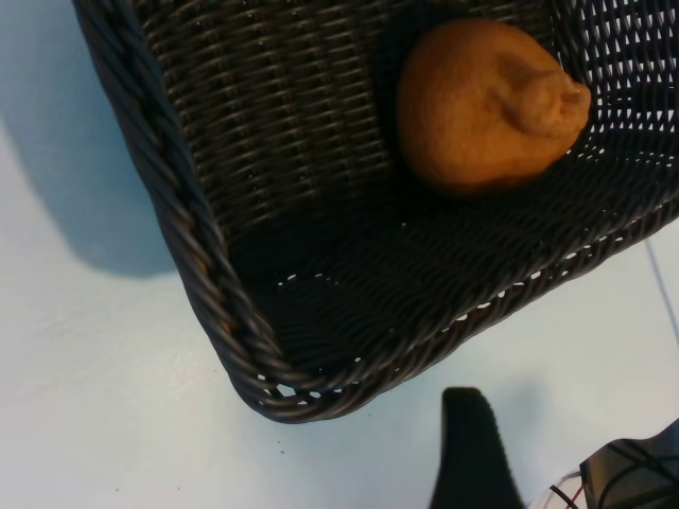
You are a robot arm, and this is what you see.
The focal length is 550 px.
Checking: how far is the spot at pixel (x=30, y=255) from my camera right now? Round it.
About 15 cm.
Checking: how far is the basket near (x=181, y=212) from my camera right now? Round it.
About 13 cm.
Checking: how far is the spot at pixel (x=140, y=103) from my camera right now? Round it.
About 12 cm.
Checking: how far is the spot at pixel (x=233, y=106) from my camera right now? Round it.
About 17 cm.
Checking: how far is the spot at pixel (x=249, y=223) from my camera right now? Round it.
About 18 cm.
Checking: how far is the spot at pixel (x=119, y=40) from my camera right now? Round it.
About 12 cm.
